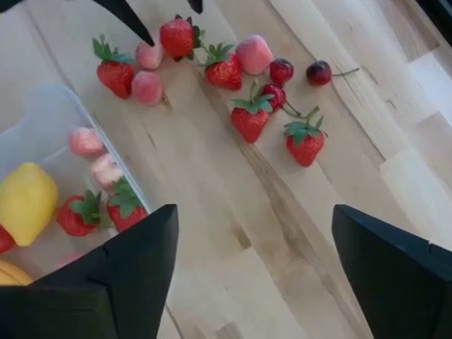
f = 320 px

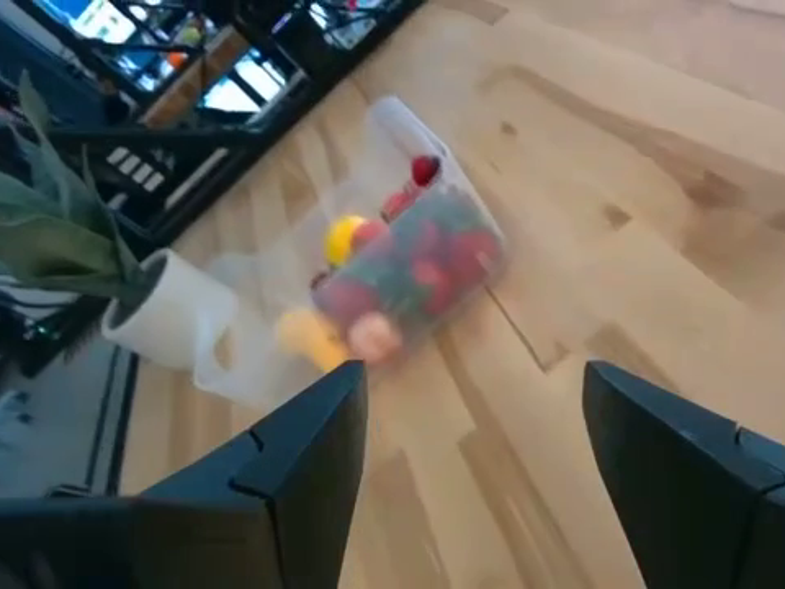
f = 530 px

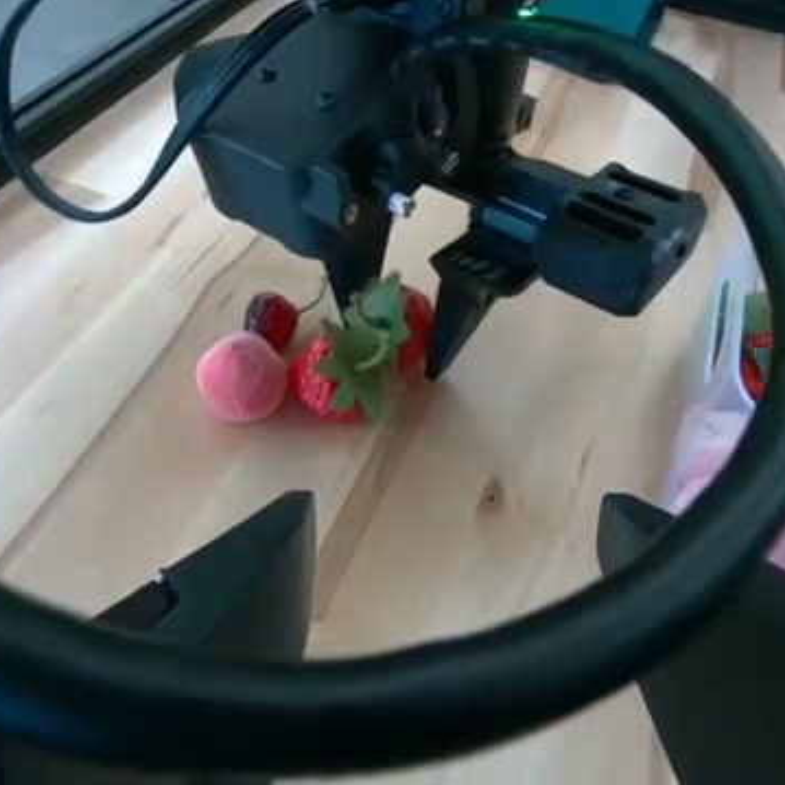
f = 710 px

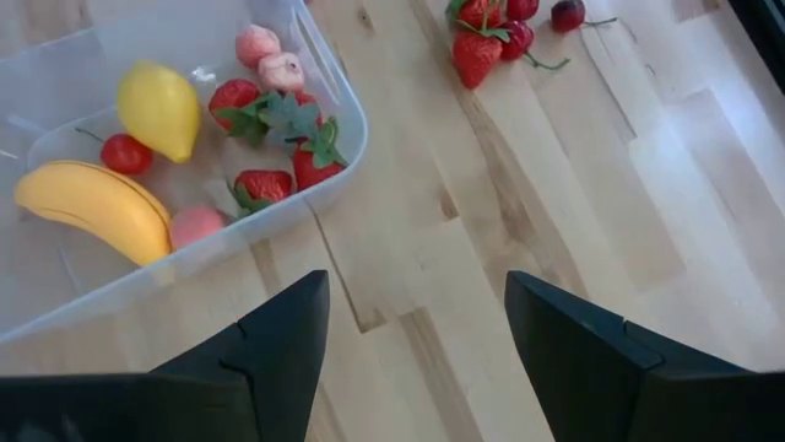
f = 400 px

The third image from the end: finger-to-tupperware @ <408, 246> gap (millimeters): 192
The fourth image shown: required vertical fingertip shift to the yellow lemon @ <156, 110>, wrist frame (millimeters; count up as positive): 35
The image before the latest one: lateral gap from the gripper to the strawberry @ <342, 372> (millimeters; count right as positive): -30
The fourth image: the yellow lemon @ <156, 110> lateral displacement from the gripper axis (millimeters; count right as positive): -139
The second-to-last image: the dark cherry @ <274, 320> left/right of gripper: left
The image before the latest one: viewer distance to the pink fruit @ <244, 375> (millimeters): 257
